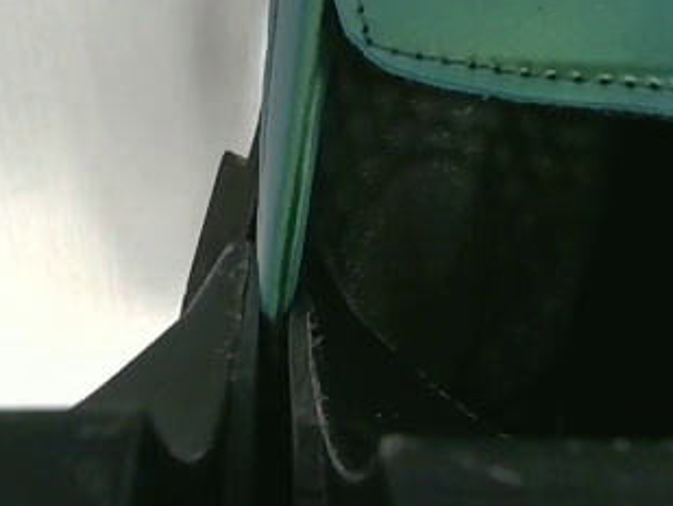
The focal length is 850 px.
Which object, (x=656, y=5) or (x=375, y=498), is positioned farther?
(x=656, y=5)

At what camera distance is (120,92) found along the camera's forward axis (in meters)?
0.238

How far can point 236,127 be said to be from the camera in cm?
25.8

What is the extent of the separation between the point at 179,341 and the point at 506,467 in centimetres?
6.9

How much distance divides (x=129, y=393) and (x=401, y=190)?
0.341 feet

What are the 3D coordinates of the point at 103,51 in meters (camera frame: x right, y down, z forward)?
(-0.066, -0.057, 0.232)

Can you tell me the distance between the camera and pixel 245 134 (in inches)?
10.22

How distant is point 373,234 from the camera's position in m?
0.178

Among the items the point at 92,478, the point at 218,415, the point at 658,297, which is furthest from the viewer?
the point at 658,297

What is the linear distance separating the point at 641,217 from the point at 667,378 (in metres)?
0.030

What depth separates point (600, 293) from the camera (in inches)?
6.81

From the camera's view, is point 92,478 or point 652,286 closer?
point 92,478

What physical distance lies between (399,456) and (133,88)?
0.724ft

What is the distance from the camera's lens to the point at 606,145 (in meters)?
0.171

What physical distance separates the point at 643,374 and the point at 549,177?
4.2 cm

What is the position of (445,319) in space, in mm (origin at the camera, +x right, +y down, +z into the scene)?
(22, 13, 182)

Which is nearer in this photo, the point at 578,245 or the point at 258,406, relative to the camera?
the point at 258,406

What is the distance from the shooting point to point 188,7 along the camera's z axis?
0.239 meters

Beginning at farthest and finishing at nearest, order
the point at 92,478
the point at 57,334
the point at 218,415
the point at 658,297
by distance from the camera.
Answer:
the point at 57,334, the point at 658,297, the point at 218,415, the point at 92,478

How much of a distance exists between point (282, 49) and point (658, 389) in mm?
93

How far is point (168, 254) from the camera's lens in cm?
26.0

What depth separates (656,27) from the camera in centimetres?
9.4

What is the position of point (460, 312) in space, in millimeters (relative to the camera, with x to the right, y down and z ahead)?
(25, 12, 182)
